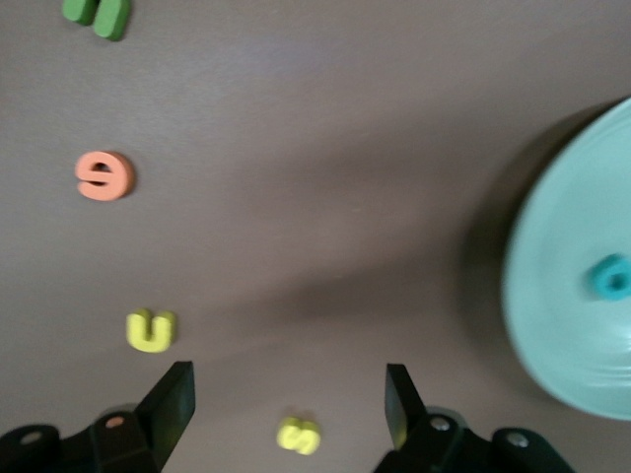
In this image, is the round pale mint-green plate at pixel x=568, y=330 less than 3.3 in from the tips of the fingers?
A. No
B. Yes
A
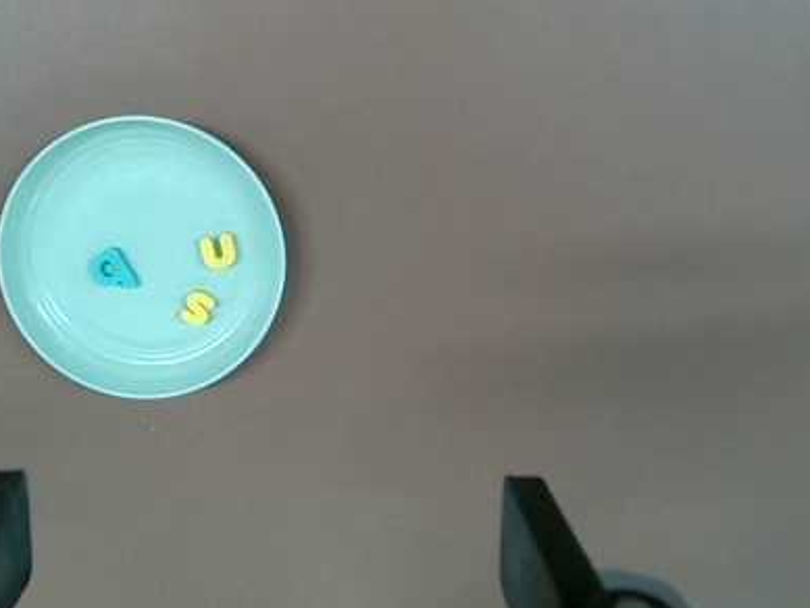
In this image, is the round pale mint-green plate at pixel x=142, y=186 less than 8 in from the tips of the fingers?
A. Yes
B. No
B
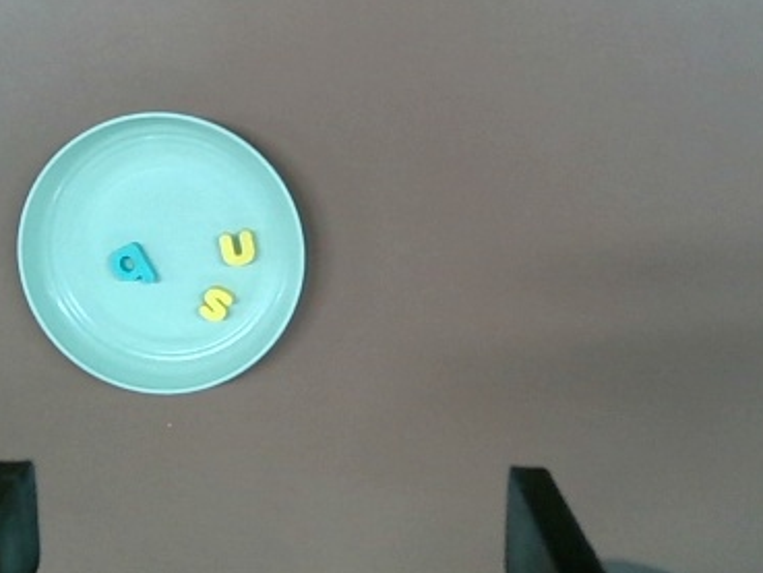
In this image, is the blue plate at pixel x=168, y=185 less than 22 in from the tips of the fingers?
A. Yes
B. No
A
